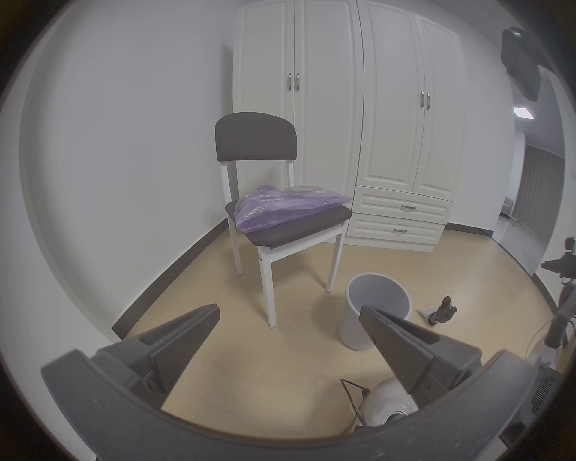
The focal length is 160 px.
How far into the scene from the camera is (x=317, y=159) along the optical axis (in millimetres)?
879

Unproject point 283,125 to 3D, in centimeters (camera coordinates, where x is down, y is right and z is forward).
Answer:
(-49.0, -1.8, 63.6)

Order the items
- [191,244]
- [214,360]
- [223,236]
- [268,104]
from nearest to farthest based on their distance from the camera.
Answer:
1. [214,360]
2. [268,104]
3. [191,244]
4. [223,236]

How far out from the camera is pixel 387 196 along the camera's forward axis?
884mm

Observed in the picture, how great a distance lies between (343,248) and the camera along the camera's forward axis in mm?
1088

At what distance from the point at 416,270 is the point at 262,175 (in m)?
1.210

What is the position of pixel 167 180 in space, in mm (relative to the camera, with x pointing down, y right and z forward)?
(-270, -638, 675)

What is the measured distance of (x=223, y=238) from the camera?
47.13 inches

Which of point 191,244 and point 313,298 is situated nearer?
point 313,298

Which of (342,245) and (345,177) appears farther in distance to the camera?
(345,177)

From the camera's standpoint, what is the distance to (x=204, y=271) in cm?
85.7

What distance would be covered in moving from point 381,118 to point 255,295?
1187 millimetres

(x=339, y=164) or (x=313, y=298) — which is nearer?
(x=313, y=298)

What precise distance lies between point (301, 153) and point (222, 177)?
52.0cm

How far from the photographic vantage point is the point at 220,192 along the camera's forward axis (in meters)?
1.194

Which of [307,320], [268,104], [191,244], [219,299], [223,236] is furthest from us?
[223,236]

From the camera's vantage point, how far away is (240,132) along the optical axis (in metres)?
0.542

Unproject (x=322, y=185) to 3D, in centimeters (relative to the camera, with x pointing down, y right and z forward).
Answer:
(-28.8, 21.9, 95.4)

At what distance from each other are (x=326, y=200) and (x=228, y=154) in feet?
1.352

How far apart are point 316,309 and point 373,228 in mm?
705

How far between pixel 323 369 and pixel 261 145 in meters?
0.901

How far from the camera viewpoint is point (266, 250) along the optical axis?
0.395 m

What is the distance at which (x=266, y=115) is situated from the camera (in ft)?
1.917
